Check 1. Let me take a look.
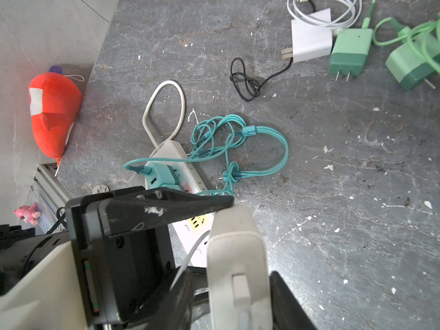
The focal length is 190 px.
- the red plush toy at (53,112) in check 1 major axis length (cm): 18.4
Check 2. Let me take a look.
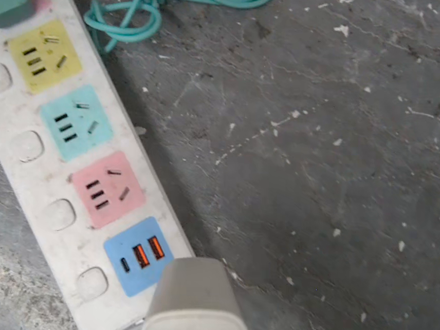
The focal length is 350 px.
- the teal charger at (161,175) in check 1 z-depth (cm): 29.6
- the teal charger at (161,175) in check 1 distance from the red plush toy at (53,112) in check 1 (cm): 38.7
